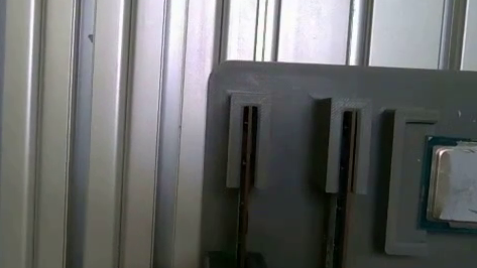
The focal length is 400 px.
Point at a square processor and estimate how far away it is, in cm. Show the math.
Pixel: (469, 173)
Edge pixels: (465, 231), (473, 141)
Span in the image = sqrt((473 - 465)^2 + (231 - 141)^2) = 90 px
Actual span ≈ 3.5 cm
Distance from the camera = focal length * actual span / span in the image = 400 * 3.5 / 90 = 15.6 cm
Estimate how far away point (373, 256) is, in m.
0.164
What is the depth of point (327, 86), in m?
0.161
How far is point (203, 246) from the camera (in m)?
0.168
